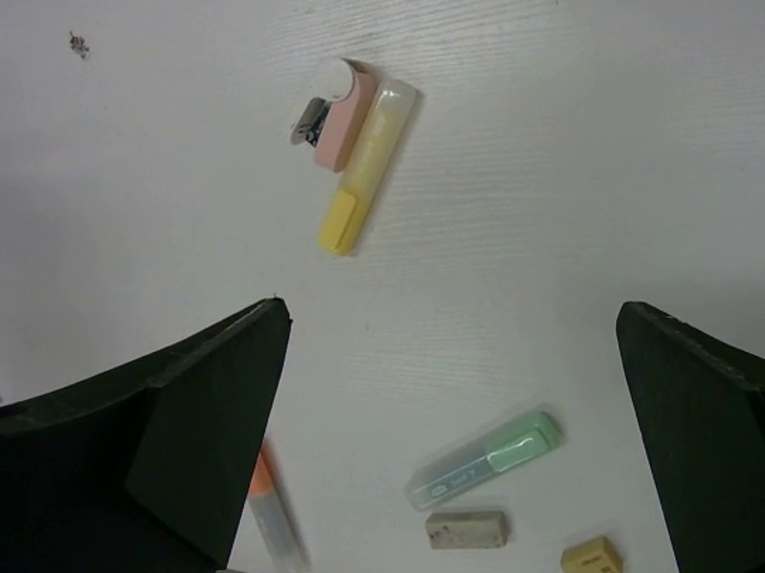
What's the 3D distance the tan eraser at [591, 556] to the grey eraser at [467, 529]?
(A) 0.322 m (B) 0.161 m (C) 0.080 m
C
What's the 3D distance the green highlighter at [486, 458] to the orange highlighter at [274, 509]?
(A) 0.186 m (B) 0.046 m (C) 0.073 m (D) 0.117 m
A
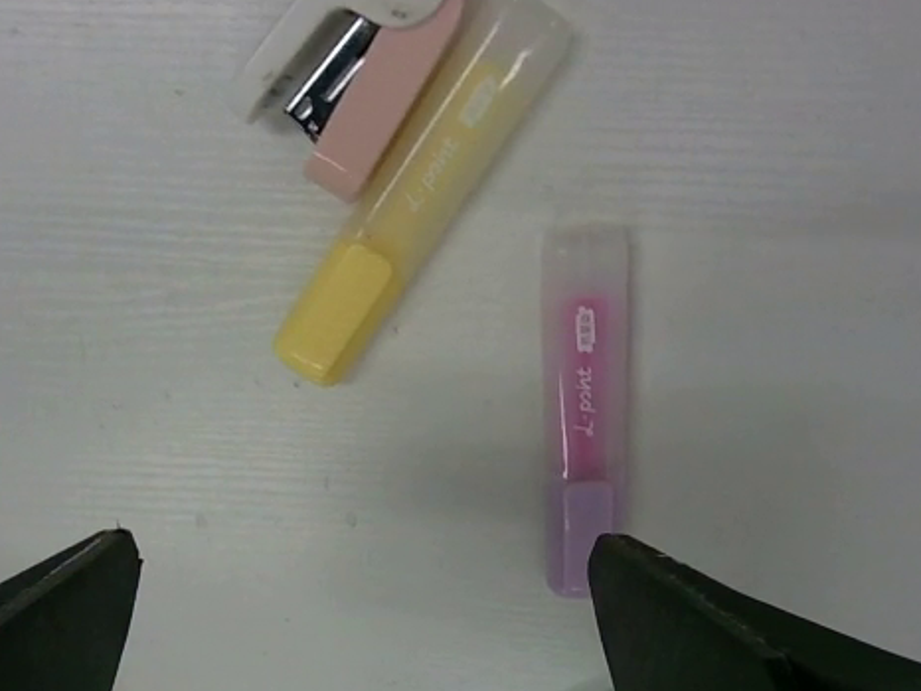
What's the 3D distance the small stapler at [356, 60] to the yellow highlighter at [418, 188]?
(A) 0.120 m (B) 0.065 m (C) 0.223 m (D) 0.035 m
D
